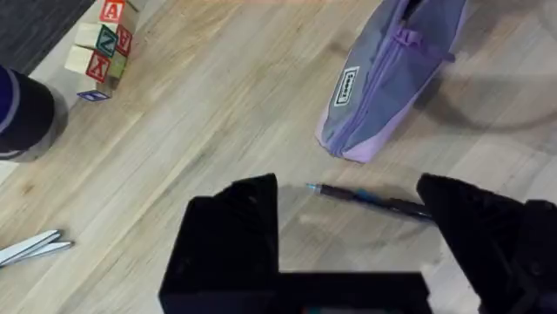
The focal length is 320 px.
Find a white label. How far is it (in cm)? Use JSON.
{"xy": [351, 72], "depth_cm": 30.4}
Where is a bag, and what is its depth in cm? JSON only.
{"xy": [399, 53], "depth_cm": 26.3}
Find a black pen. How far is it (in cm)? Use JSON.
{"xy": [399, 206], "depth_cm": 33.4}
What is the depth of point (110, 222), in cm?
39.3
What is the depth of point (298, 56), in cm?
38.6
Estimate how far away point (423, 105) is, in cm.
35.2
